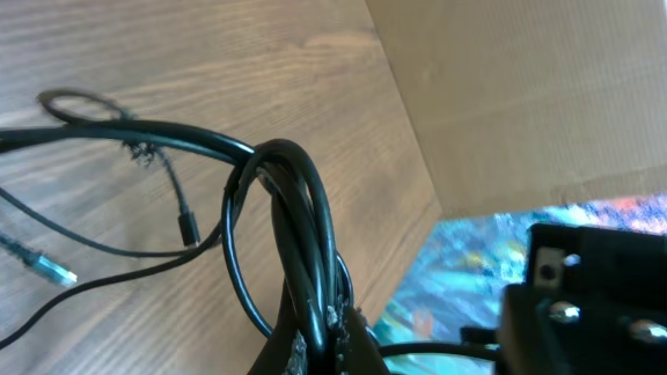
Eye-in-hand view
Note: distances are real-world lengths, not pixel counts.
How far from pixel (361, 226) is pixel (323, 61)? Tell me briefly. -> 26.5 centimetres
How far off is pixel (294, 95) from whoever took this picture? Tell me briefly. -> Maybe 52.4 centimetres.
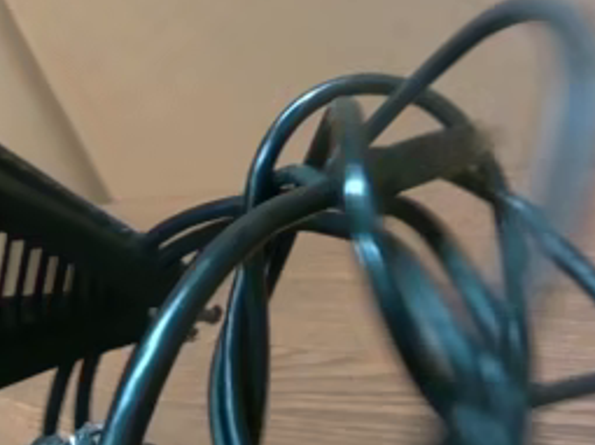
How far from pixel (572, 185) is pixel (332, 413)? Tell me briefly. -> 25.9 centimetres
How far off is pixel (575, 54) from whoever took this picture? Tell me briefly. -> Maybe 62.1 centimetres.
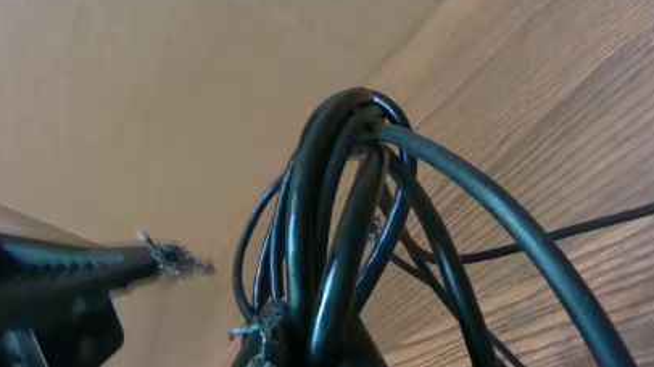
How far from pixel (95, 113) is pixel (540, 37)? Tell me briefly. -> 63.7 centimetres
How far off is pixel (540, 37) from whoever took this picture? Tell me briefly. -> Maybe 41.7 centimetres.
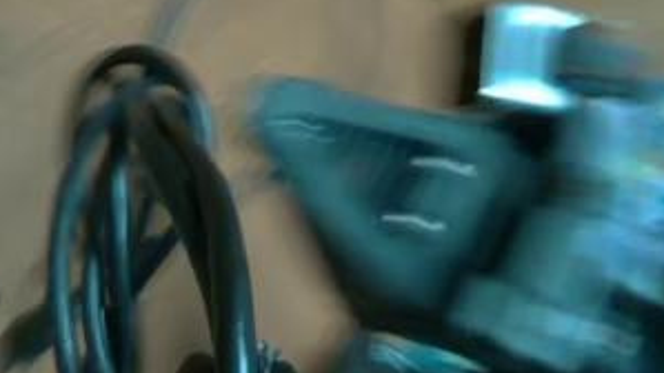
How far from pixel (649, 278) is pixel (443, 156)? Tell me briefly. -> 7.6 centimetres
How far off is pixel (81, 56) from whoever took this picture? Tell me briefly. -> Maybe 43.7 centimetres.
